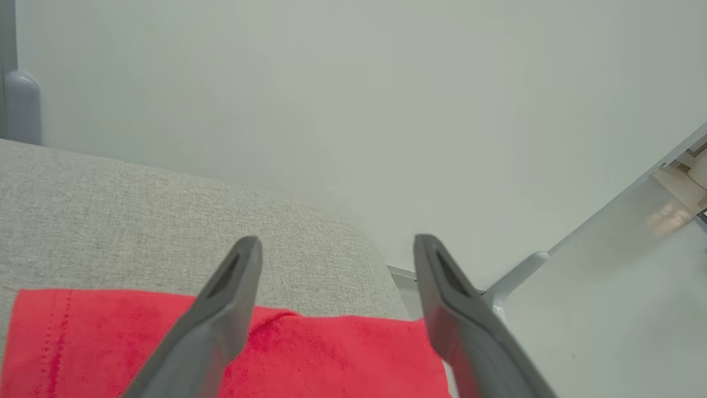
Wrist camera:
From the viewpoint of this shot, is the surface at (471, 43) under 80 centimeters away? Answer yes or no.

yes

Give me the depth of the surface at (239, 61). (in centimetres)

52.2 centimeters, roughly.

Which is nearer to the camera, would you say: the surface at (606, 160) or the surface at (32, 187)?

The surface at (32, 187) is in front.

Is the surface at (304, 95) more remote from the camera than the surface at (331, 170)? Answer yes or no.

no

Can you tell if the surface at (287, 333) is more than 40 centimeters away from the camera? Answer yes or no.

no

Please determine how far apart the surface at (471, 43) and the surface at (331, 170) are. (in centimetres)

Looks like 29.8 centimeters.

